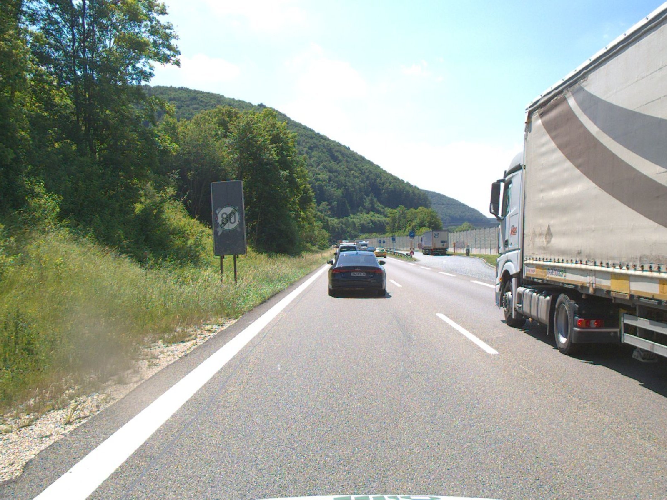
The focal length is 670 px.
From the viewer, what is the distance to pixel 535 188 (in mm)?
11764

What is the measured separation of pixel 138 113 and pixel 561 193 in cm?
2754

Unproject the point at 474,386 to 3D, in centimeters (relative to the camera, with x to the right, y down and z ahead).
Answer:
(160, 149, 764)

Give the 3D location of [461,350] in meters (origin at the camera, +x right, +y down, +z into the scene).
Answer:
(1.96, 1.46, 10.22)

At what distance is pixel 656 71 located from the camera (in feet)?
23.8

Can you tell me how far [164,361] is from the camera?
30.7 feet

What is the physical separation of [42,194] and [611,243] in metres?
17.4

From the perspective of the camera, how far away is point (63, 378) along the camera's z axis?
8233 mm

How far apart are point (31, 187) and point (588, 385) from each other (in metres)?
18.6

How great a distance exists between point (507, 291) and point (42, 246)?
11.1 metres

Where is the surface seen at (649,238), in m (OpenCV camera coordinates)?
(3.50, -0.12, 7.37)

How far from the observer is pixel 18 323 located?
11.0 metres

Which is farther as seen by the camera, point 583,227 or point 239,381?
point 583,227

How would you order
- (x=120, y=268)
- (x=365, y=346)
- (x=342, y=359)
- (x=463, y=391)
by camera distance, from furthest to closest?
(x=120, y=268)
(x=365, y=346)
(x=342, y=359)
(x=463, y=391)

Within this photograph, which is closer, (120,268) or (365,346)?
(365,346)

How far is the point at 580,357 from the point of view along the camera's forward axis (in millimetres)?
9675

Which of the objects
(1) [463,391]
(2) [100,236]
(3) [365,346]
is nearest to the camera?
(1) [463,391]

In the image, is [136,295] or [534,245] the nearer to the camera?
[534,245]

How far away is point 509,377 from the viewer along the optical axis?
8.03 metres

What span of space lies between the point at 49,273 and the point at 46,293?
8.46ft

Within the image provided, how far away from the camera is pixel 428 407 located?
21.2 feet

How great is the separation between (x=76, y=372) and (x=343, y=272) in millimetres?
12922

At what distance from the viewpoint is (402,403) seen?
21.9 feet
